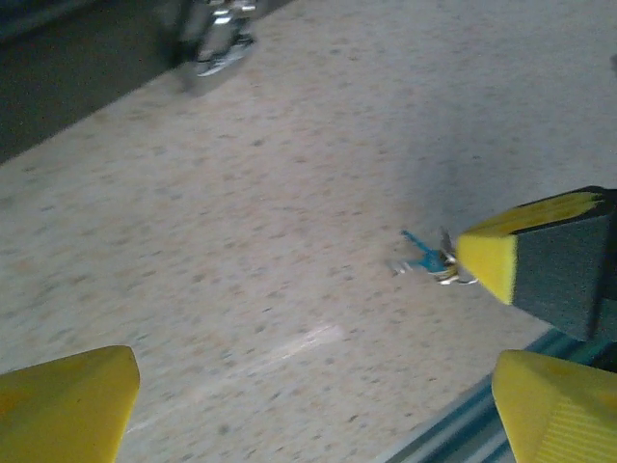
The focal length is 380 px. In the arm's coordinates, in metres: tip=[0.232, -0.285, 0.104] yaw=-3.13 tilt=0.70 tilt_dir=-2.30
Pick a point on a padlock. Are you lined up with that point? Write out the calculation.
Padlock: pixel (217, 43)
Spot straight below the gripper: (215, 309)
Gap right in the image ≈ -0.011 m
Gap up in the image ≈ 0.104 m
Image right, in the arm's axes = (cos(yaw), sin(yaw)) = (cos(-3.13), sin(-3.13)) = (-1.000, -0.012)
Image up, in the arm's axes = (-sin(yaw), cos(yaw)) = (0.012, -1.000)
Move = gap right × image right + gap up × image up = -0.011 × (-1.000, -0.012) + 0.104 × (0.012, -1.000) = (0.012, -0.104) m
New position = tip + move = (0.232, -0.285) + (0.012, -0.104) = (0.244, -0.389) m
Length of the move = √(0.012² + (-0.104)²) = 0.105 m
Lined up (within 0.02 m)? 0.105 ≥ 0.02, so no
